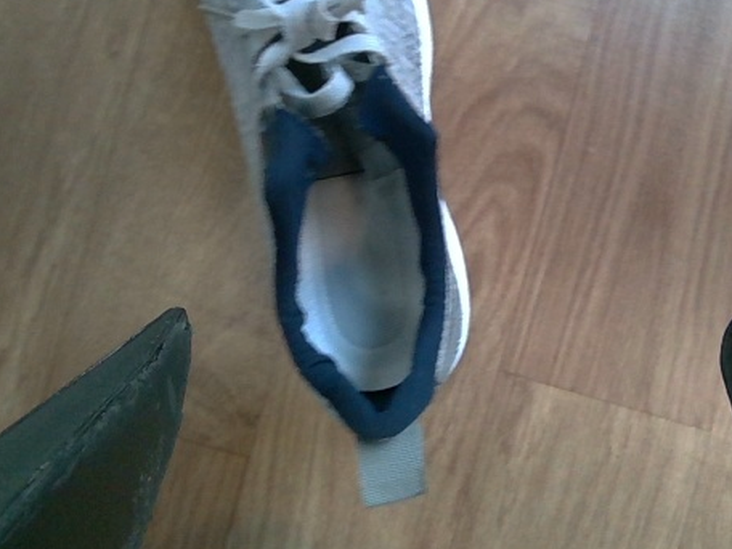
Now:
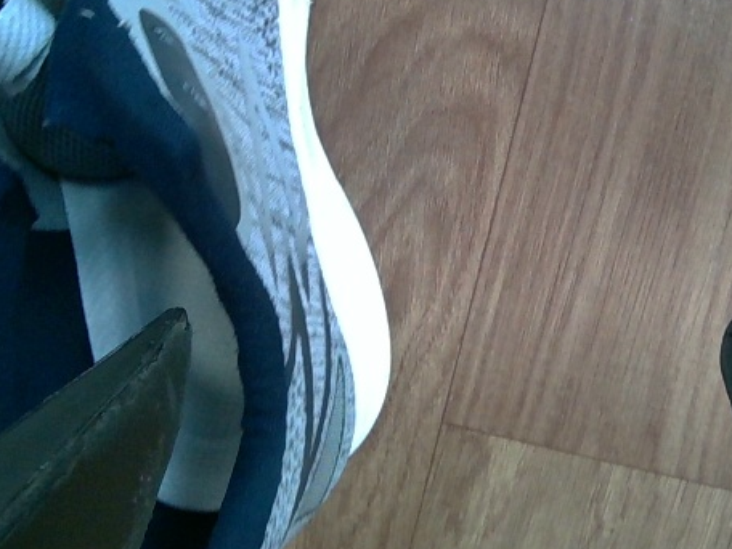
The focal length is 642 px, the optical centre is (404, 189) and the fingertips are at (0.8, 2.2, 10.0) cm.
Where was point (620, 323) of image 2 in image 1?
[623, 303]
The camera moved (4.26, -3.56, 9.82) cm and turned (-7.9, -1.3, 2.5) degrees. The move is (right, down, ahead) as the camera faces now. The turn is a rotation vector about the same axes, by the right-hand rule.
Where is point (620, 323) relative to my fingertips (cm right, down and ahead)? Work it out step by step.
Match in image 1: (623, 303)
Lens distortion: small
Without the rotation = (623, 303) rotated by (7.9, 1.3, -2.5) degrees = (639, 204)
Parallax in y = 204 - 323 = -119 px
Pixels from centre = 204 - 189 = 15 px
Depth = (focal length × move down - pixels from centre × move ahead) / parallax = (642 × (-3.56) - 15 × 9.82) / (-119) = (-2285.52 - 147.3) / (-119) = -2432.82 / (-119) = 20.4 cm
Right of the camera = (x - centre x) × depth / focal length = (620 - 404) × 20.4 / 642 = 6.9 cm
Down from the camera = (y - centre y) × depth / focal length = (323 - 189) × 20.4 / 642 = 4.3 cm
From the fingertips = (right, down, depth) - fingertips = (6.9, 4.3, 20.4) - (0.8, 2.2, 10.0) = (6.1, 2.1, 10.4) cm
Between the fingers? no
